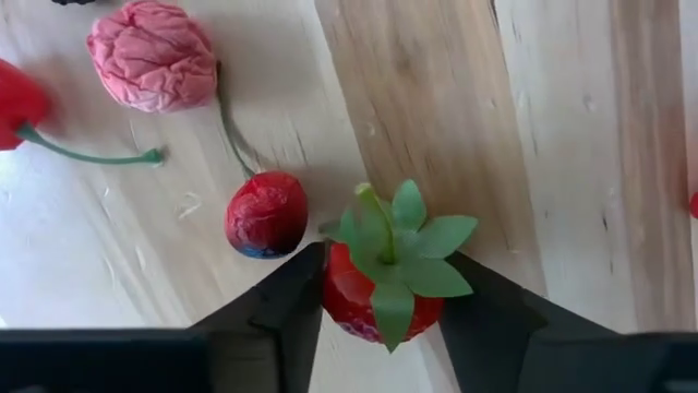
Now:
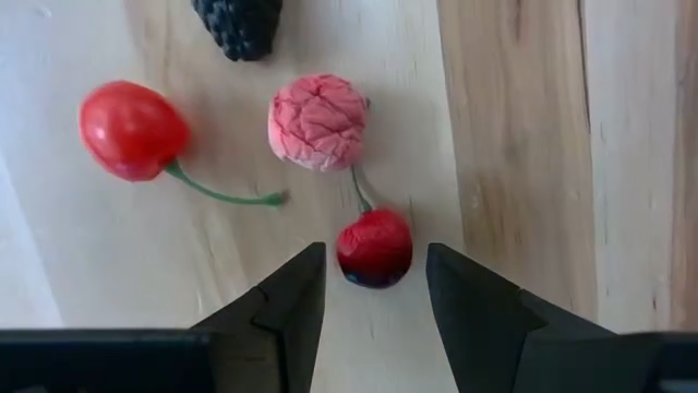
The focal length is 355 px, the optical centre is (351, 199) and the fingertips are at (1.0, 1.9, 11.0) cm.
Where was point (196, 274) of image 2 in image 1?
[101, 244]
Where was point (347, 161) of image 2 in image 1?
[186, 97]
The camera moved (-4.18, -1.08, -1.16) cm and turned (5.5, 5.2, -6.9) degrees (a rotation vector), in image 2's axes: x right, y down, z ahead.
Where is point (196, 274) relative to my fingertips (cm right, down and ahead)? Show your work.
Same point in image 1: (101, 244)
Lens distortion: small
Without the rotation = (101, 244) rotated by (-5.5, -5.2, 6.9) degrees = (39, 248)
Shift in x = 39 - 196 = -157 px
Pixels from centre = 39 - 351 = -312 px
Depth = (focal length * move right - pixels from centre * move ahead) / shift = (355 * (-4.18) - (-312) * (-1.16)) / (-157) = (-1483.9 - 361.92) / (-157) = -1845.82 / (-157) = 11.8 cm
Right of the camera = (x - centre x) * depth / focal length = (196 - 351) * 11.8 / 355 = -5.2 cm
Down from the camera = (y - centre y) * depth / focal length = (274 - 199) * 11.8 / 355 = 2.5 cm
Offset = (right, down, depth) - fingertips = (-5.2, 2.5, 11.8) - (1.0, 1.9, 11.0) = (-6.2, 0.6, 0.8) cm
Between the fingers? no
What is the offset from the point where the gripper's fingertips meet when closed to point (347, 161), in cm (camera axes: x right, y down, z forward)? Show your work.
Same point in image 1: (186, 97)
Lens distortion: small
Without the rotation = (186, 97) rotated by (-5.5, -5.2, 6.9) degrees = (162, 108)
Shift in x = 162 - 347 = -185 px
Pixels from centre = 162 - 351 = -189 px
Depth = (focal length * move right - pixels from centre * move ahead) / shift = (355 * (-4.18) - (-189) * (-1.16)) / (-185) = (-1483.9 - 219.24) / (-185) = -1703.14 / (-185) = 9.2 cm
Right of the camera = (x - centre x) * depth / focal length = (347 - 351) * 9.2 / 355 = -0.1 cm
Down from the camera = (y - centre y) * depth / focal length = (161 - 199) * 9.2 / 355 = -1.0 cm
Offset = (right, down, depth) - fingertips = (-0.1, -1.0, 9.2) - (1.0, 1.9, 11.0) = (-1.1, -2.9, -1.8) cm
Between the fingers? no
